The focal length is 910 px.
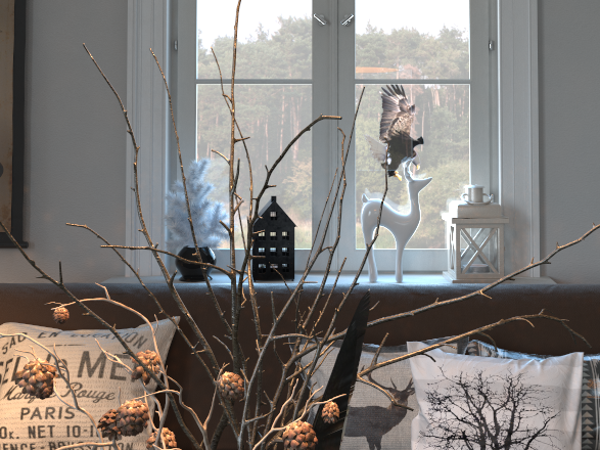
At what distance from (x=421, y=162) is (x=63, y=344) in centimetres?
137

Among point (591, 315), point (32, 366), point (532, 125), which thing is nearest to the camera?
point (32, 366)

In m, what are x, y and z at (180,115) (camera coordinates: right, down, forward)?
(-0.43, -0.39, 3.25)

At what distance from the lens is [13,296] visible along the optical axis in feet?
8.91

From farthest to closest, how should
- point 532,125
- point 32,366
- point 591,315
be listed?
point 532,125 → point 591,315 → point 32,366

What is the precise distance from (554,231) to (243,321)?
1187 millimetres

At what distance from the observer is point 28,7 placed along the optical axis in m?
3.23

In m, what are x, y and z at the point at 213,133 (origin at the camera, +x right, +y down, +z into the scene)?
(-0.31, -0.33, 3.25)

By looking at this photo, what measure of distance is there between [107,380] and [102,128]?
3.62ft

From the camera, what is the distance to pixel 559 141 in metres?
3.10

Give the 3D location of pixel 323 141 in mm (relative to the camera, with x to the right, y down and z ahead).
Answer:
(84, -297, 3214)

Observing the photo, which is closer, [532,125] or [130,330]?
[130,330]

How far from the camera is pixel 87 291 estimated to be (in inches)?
107

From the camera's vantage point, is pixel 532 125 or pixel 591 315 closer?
pixel 591 315

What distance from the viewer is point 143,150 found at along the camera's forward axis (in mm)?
3218

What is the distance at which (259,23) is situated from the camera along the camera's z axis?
10.5 feet

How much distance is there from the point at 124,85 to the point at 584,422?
1906 millimetres

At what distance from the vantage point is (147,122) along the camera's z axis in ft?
10.5

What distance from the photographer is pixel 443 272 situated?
3.15m

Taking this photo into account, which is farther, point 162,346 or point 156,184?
point 156,184

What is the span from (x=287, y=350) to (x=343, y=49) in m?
1.14

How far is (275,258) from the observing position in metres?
3.08

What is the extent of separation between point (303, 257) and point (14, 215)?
40.1 inches
